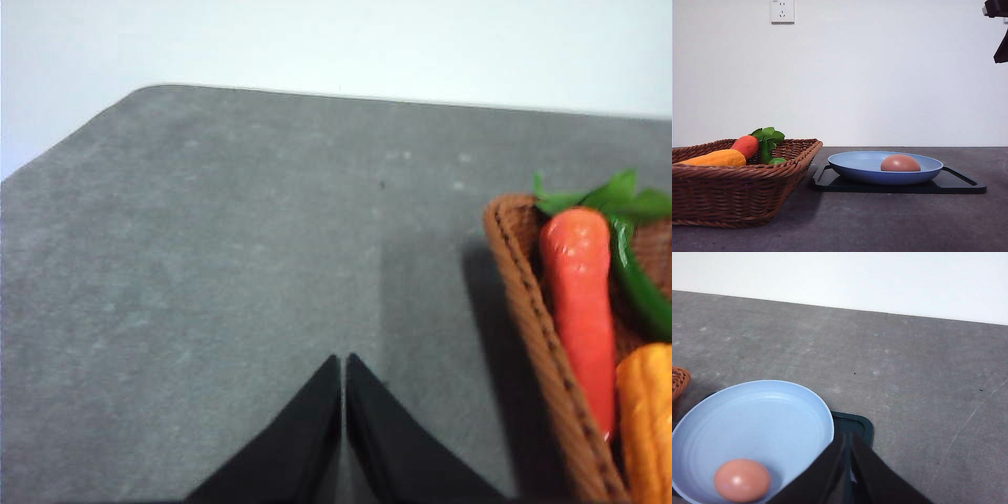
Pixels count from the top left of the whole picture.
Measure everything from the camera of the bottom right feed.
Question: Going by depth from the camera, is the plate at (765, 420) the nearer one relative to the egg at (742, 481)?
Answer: no

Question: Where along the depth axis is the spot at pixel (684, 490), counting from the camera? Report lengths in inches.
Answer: It's 10.4 in away.

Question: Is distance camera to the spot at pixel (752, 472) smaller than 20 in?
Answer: yes

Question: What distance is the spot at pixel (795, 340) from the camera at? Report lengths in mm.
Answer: Around 569 mm.

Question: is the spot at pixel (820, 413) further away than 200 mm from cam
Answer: yes

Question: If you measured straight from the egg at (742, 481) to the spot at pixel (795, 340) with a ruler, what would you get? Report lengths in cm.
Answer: Just about 36.6 cm.

